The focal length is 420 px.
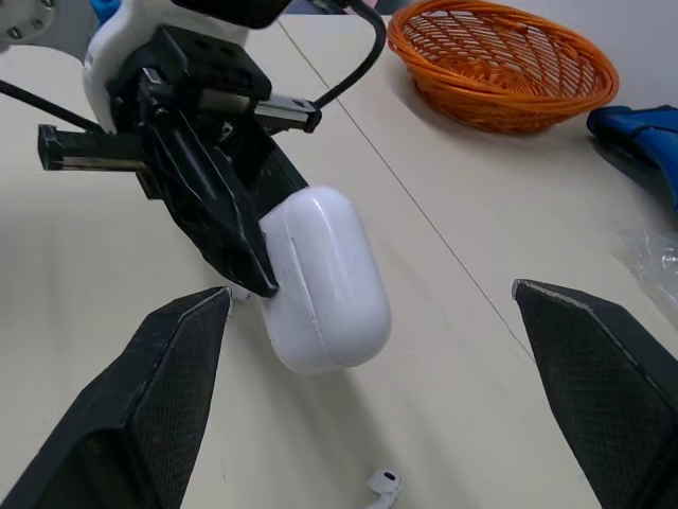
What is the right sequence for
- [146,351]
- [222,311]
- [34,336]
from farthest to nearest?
[34,336]
[222,311]
[146,351]

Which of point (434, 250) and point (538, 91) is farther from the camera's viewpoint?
point (538, 91)

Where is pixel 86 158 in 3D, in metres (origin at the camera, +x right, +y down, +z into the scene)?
(-0.092, -0.035, 0.147)

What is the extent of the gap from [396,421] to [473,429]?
0.052 m

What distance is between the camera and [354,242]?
0.122m

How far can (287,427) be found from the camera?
0.822ft

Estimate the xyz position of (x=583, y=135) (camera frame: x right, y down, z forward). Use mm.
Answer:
(335, -167, 567)

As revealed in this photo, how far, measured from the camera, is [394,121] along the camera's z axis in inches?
19.85

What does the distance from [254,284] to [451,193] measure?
1.144ft

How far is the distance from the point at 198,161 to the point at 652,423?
0.413 feet

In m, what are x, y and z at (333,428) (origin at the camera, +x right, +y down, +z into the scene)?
(-0.005, 0.107, 0.255)

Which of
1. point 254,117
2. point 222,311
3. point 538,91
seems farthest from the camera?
point 538,91

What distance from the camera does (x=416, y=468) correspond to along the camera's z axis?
0.248 metres

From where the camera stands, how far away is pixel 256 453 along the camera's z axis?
0.780 feet

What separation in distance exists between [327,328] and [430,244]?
27.9cm

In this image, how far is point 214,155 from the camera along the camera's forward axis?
13.5 centimetres

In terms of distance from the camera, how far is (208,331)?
8.9 cm

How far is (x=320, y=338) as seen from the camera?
116 millimetres

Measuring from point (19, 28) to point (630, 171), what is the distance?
62.4cm

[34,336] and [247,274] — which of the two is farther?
[34,336]

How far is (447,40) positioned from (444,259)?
408mm

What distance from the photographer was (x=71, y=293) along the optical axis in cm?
28.4

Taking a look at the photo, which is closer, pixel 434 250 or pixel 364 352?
pixel 364 352
